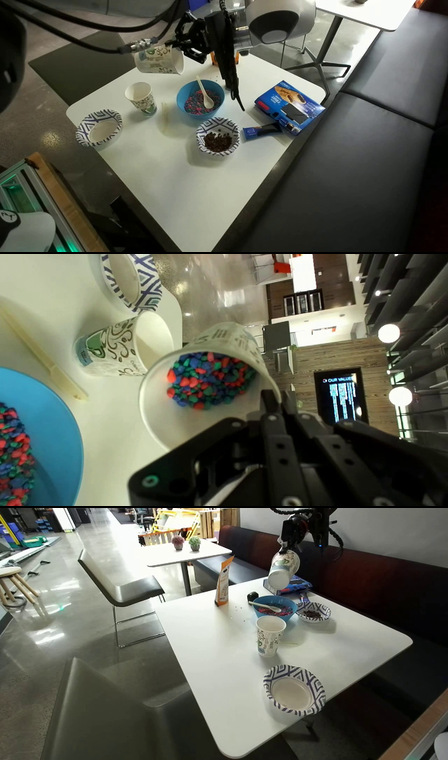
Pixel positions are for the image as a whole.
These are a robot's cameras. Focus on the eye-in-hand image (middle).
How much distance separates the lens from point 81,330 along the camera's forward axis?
363mm

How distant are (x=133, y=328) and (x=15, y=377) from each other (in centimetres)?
12.3

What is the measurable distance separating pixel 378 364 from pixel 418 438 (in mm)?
1476

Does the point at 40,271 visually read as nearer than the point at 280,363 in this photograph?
Yes

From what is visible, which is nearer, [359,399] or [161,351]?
[161,351]

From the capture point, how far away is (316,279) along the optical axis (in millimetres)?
6321

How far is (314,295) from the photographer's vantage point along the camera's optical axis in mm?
6334

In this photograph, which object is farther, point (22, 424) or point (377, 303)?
point (377, 303)

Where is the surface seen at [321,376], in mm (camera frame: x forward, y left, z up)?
(5184, -1927, 96)

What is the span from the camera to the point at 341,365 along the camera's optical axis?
5133 mm

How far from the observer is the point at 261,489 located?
84 mm

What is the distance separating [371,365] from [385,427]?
1.182m

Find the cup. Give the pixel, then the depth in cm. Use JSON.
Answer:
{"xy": [196, 418], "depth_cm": 20.2}

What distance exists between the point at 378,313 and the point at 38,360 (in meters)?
6.144

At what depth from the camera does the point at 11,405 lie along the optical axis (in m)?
0.242

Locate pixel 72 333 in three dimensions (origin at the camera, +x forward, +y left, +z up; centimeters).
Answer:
(34.9, 20.8, 6.5)

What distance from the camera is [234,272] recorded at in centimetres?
442.6

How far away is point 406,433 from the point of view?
15.778 ft
